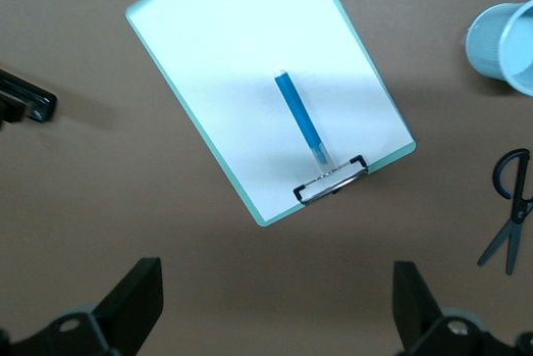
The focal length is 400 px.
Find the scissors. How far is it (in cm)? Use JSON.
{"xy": [523, 206], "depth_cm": 47.2}
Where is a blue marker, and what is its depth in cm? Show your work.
Pixel: (285, 85)
Edge pixels: (278, 71), (329, 171)
Apparent span = sqrt((329 - 278)**2 + (171 - 71)**2) = 112 px
Real span ~ 13.4 cm
Depth = focal length * real span / apparent span = 400 * 13.4 / 112 = 47.9 cm
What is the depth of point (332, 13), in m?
0.442
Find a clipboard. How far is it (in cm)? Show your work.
Pixel: (256, 10)
Edge pixels: (188, 114), (351, 26)
Apparent span = sqrt((351 - 188)**2 + (114 - 26)**2) = 185 px
Real span ~ 22.1 cm
Depth = focal length * real span / apparent span = 400 * 22.1 / 185 = 47.8 cm
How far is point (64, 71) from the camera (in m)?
0.481
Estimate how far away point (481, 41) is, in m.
0.393
